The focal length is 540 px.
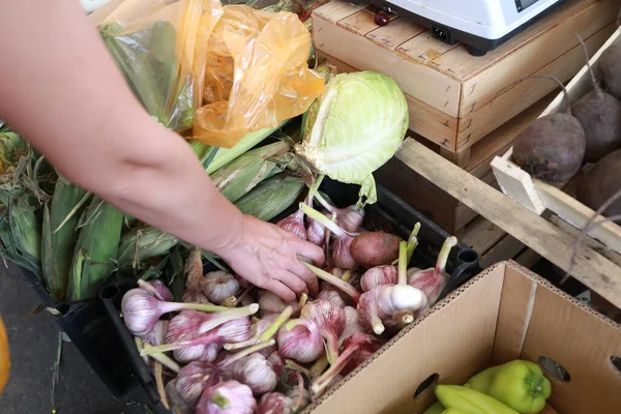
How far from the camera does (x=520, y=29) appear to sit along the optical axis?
1.06m

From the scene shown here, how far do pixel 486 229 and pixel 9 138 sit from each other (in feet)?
3.79

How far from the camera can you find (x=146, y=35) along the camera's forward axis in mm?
1091

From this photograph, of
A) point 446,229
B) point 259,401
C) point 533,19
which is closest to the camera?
point 259,401

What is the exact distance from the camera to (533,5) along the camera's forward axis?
1.04 m

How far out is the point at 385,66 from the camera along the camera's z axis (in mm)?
1148

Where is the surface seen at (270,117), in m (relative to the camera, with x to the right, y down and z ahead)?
(-0.08, -0.19, 1.13)

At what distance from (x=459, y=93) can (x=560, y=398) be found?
58cm

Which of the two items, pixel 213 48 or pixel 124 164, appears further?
pixel 213 48

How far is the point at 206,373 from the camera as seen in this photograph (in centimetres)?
91

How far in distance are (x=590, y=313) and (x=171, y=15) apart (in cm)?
93

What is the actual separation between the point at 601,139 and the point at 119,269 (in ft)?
3.14

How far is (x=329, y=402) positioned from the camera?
0.76 meters

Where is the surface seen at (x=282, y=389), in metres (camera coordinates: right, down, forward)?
(-0.05, 0.31, 0.93)

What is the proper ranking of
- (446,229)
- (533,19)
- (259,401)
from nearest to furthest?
(259,401)
(533,19)
(446,229)

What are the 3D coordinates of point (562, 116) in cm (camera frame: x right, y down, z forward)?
(42, -15, 90)

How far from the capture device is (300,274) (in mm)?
1037

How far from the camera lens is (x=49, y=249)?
45.9 inches

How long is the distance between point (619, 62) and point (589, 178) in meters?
0.23

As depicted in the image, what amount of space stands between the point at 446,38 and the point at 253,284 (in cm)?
62

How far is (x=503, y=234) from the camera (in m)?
1.31

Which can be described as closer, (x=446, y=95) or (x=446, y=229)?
(x=446, y=95)

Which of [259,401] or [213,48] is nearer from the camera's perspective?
[259,401]
